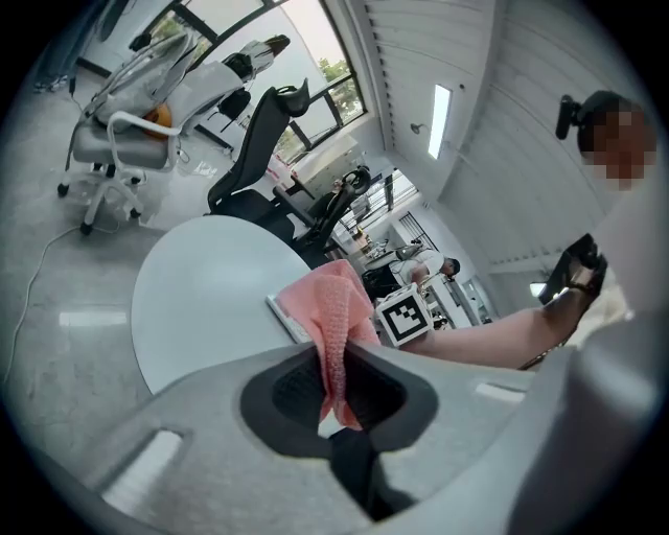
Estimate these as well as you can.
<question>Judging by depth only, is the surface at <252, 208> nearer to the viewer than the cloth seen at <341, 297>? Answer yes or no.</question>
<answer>no</answer>
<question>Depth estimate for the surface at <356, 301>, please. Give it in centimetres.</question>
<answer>10.4 centimetres</answer>
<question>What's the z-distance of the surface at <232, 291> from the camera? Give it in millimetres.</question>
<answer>245 millimetres</answer>
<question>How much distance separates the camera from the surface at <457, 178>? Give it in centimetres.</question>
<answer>226.4 centimetres</answer>
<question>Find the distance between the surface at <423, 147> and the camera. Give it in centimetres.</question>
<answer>254.5 centimetres</answer>
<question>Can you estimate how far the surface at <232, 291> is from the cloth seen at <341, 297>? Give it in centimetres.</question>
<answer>23.3 centimetres</answer>
